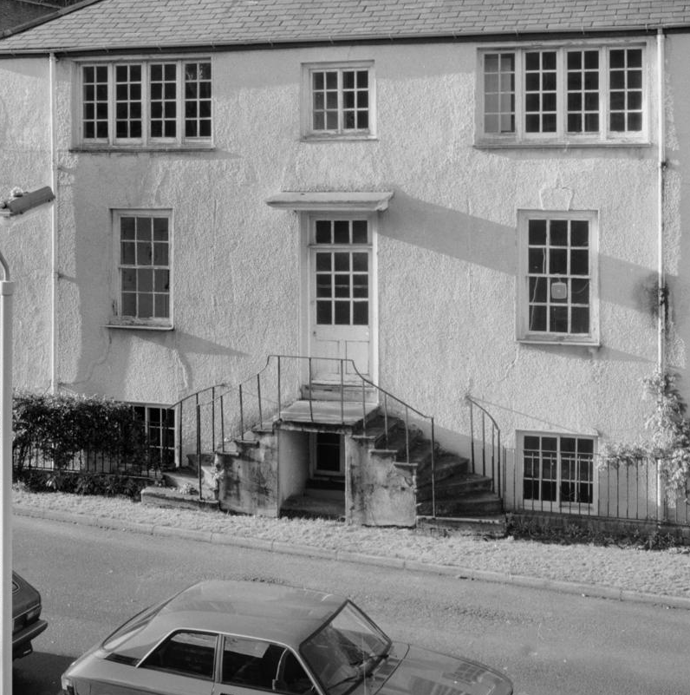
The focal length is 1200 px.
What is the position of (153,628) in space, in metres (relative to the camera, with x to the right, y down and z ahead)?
(-1.74, 2.50, 11.34)

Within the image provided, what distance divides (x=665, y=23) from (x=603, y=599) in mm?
8362

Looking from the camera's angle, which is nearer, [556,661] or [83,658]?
[83,658]

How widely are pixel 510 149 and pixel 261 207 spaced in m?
4.32

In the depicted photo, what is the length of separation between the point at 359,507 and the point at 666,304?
560cm

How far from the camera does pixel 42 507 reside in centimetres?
1946

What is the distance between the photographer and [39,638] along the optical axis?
14.1 meters

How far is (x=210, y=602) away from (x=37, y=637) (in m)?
3.25

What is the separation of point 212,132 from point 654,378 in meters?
8.31

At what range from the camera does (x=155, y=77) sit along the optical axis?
20.7m

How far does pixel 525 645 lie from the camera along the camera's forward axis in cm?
1415

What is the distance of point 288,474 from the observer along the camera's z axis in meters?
19.6

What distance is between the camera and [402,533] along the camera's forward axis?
724 inches

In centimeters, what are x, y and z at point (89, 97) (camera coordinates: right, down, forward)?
(-460, -449, 2116)

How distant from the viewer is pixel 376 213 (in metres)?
19.5

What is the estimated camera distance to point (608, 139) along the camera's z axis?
60.3 feet

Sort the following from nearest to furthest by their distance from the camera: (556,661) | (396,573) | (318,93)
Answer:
1. (556,661)
2. (396,573)
3. (318,93)

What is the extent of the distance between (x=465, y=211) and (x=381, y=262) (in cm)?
162

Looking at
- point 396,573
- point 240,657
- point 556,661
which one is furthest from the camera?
point 396,573

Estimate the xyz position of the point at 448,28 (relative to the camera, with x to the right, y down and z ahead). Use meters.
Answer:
(1.67, -5.12, 18.81)

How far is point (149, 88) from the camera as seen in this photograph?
20659mm

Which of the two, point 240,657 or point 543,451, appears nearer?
point 240,657

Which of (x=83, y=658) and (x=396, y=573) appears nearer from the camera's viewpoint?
(x=83, y=658)
